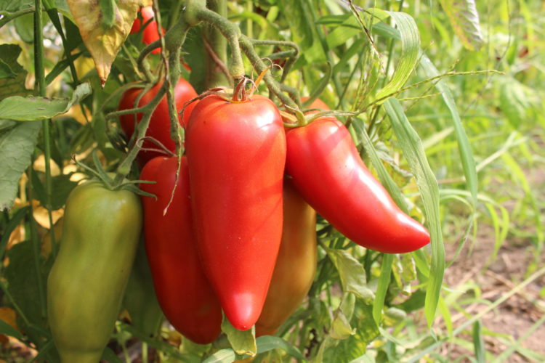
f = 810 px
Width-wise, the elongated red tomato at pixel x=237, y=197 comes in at 4.7 centimetres.
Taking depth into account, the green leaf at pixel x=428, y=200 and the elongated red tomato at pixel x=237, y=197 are 11.2 centimetres apart.
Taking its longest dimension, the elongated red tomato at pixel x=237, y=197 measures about 11.7 centimetres.
